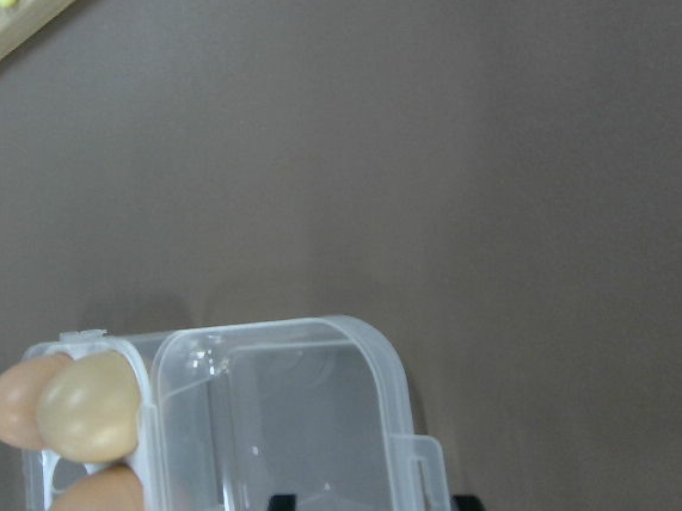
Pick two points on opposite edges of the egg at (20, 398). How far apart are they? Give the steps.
Physical size ~ 3.6 cm
Edge pixels: (6, 442), (34, 358)
Size in pixels = sqrt((34 - 6)**2 + (442 - 358)**2) = 89 px
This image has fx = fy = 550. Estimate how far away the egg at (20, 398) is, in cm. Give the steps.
Distance from the camera = focal length * physical size / size in pixels = 550 * 3.6 / 89 = 22.2 cm
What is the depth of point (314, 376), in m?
0.20
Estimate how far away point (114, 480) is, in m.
0.21
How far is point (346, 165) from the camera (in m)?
0.20
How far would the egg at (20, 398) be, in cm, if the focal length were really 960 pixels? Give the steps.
Distance from the camera = focal length * physical size / size in pixels = 960 * 3.6 / 89 = 38.8 cm
